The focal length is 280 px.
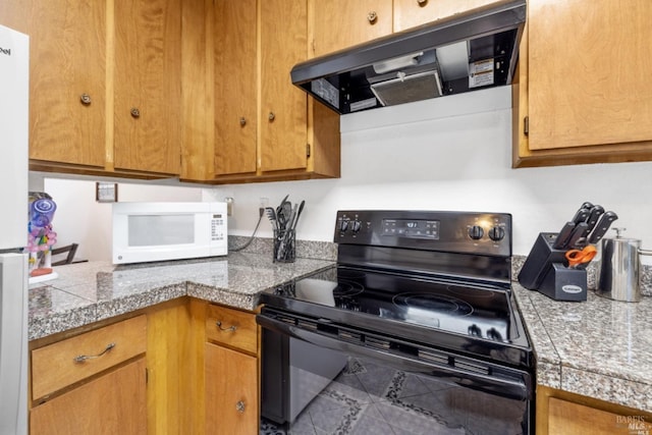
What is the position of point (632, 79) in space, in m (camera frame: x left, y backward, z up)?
(-0.83, -0.77, 0.37)

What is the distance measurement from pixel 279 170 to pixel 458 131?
2.79 feet

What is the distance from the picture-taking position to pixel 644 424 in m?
0.50

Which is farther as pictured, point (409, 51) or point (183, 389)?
point (183, 389)

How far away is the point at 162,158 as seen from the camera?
4.74 feet

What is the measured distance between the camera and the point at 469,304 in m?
0.90

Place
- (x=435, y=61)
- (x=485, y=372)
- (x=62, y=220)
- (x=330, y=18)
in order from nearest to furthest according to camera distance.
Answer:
(x=485, y=372), (x=435, y=61), (x=330, y=18), (x=62, y=220)

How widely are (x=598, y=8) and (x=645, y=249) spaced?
2.61 feet

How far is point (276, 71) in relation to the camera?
1.37 metres

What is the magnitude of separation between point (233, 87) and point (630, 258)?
1.79 metres

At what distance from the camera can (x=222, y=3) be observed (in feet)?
5.09

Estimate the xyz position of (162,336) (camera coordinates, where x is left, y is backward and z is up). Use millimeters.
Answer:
(604, -1046, -440)

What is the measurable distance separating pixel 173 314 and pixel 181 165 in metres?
0.81

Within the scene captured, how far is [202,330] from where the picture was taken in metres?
1.09

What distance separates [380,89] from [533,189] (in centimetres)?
75

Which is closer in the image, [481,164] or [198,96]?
[481,164]

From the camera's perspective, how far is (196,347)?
1.11 meters

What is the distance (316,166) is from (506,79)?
0.85 metres

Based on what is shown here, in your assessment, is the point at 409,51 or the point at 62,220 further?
the point at 62,220

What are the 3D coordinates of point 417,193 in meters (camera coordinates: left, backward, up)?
(-0.44, -1.36, 0.12)

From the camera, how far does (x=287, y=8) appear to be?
133 centimetres

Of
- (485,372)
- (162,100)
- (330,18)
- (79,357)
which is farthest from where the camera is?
(162,100)

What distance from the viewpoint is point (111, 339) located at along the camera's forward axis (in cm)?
91
